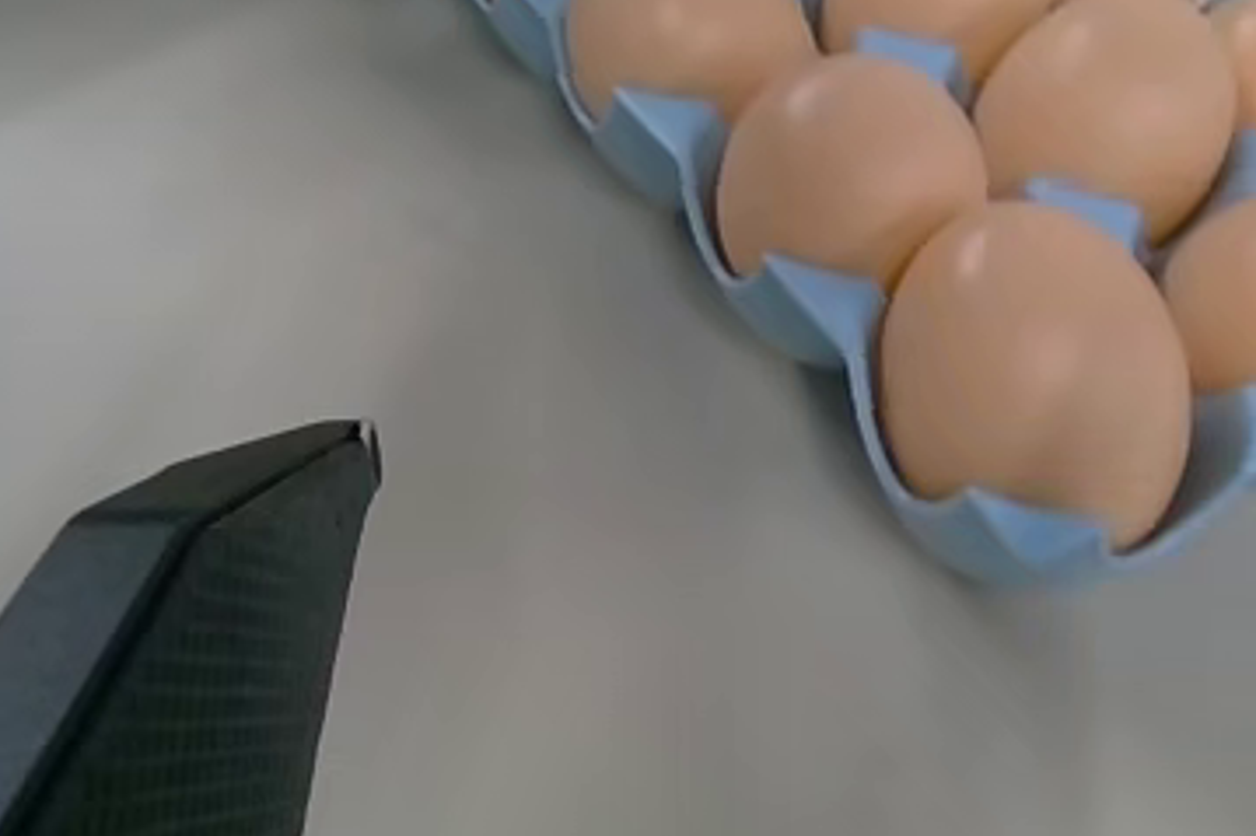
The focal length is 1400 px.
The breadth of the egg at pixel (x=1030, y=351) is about 0.041 m.
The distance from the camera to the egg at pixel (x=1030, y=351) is 0.178 m.
